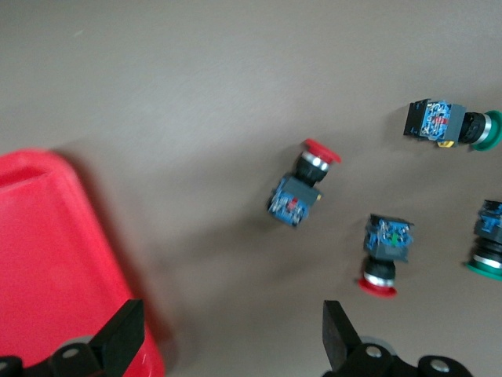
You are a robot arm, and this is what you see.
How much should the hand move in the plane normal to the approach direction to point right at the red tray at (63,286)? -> 18.0 centimetres left; 4.4 centimetres down.
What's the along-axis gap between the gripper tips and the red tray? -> 13.4 centimetres.
